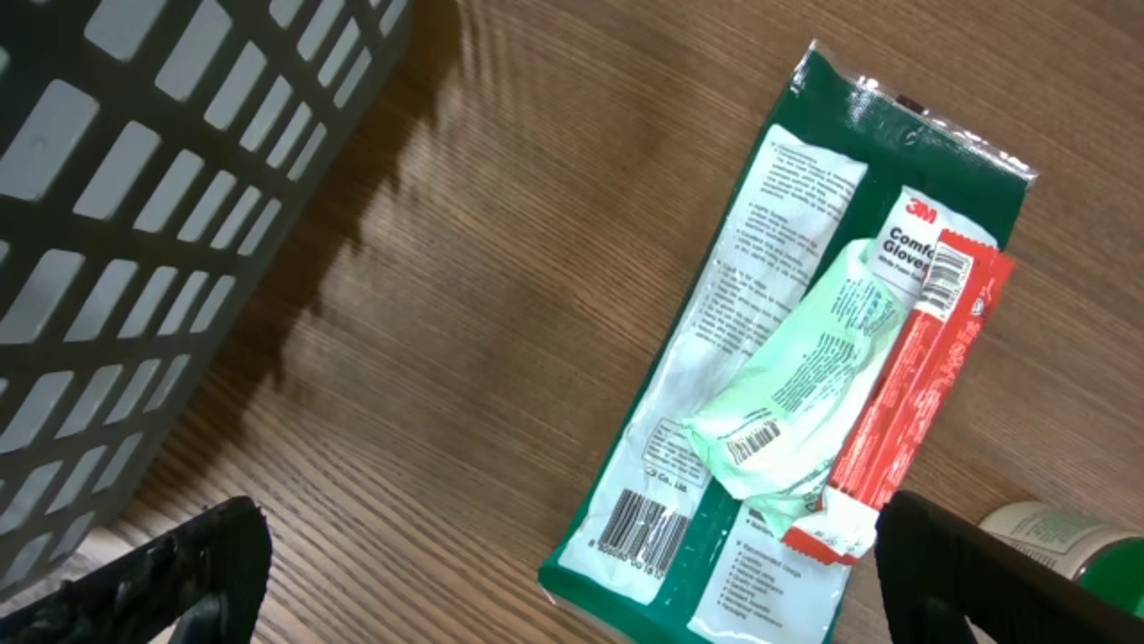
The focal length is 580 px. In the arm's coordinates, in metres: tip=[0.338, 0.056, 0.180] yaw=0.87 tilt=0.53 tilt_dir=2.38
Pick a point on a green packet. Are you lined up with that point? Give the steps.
Green packet: at (672, 566)
Going straight down, the gripper lands at: (558, 421)
Offset right in the image ≈ 0.053 m
Offset up in the image ≈ -0.065 m
Image right, in the arm's axes = (cos(yaw), sin(yaw)) = (cos(0.87), sin(0.87)) = (0.645, 0.764)
Image up, in the arm's axes = (-sin(yaw), cos(yaw)) = (-0.764, 0.645)
Move = offset right × image right + offset up × image up = 0.053 × (0.645, 0.764) + (-0.065) × (-0.764, 0.645) = (0.084, -0.001) m
New position = tip + move = (0.338, 0.056) + (0.084, -0.001) = (0.422, 0.055) m
Distance to move = √(0.084² + (-0.001)²) = 0.084 m
Lined up (within 0.02 m)? 0.084 ≥ 0.02, so no
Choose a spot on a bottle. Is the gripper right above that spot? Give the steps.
Bottle: at (1094, 551)
Going straight down, the gripper lands at: (558, 421)
Offset right in the image ≈ 0.217 m
Offset up in the image ≈ -0.047 m
Image right, in the arm's axes = (cos(yaw), sin(yaw)) = (cos(0.87), sin(0.87)) = (0.645, 0.764)
Image up, in the arm's axes = (-sin(yaw), cos(yaw)) = (-0.764, 0.645)
Move = offset right × image right + offset up × image up = 0.217 × (0.645, 0.764) + (-0.047) × (-0.764, 0.645) = (0.176, 0.135) m
New position = tip + move = (0.338, 0.056) + (0.176, 0.135) = (0.514, 0.191) m
Distance to move = √(0.176² + 0.135²) = 0.222 m
Lined up (within 0.02 m)? 0.222 ≥ 0.02, so no
